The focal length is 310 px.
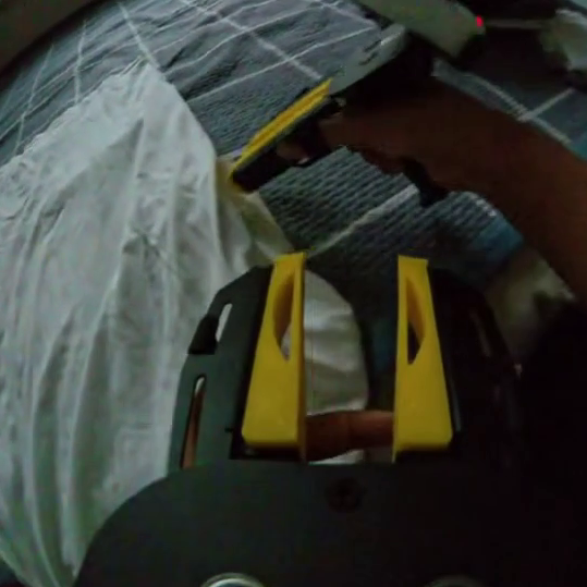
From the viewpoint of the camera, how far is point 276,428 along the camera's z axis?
0.068 meters

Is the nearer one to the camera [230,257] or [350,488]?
[350,488]

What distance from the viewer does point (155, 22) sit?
0.680 metres

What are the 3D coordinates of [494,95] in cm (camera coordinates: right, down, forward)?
(29.3, -29.5, 32.9)

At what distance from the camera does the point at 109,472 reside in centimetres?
24.5

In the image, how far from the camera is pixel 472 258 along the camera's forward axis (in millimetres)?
251

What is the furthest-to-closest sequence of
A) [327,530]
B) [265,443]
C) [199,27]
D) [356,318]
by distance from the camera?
[199,27], [356,318], [265,443], [327,530]

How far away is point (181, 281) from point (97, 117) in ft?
1.496

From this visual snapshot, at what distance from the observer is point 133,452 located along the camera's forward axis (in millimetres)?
247

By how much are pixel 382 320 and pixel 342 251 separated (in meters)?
0.075

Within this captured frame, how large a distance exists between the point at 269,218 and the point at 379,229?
110 millimetres

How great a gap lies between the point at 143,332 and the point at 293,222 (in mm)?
184

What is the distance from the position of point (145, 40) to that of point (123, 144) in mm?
523

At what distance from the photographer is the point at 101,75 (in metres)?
0.580

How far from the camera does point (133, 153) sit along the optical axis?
402 millimetres

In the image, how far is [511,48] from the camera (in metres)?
0.358

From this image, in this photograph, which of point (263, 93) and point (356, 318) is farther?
point (263, 93)

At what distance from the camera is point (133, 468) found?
24.2 centimetres

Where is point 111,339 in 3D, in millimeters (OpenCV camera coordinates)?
(-190, 50, 295)

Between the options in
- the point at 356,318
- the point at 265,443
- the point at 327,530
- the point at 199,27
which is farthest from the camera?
the point at 199,27

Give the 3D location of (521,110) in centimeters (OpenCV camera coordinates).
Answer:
(32.5, -26.5, 31.2)

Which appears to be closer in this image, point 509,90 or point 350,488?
point 350,488

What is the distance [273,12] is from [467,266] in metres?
0.732
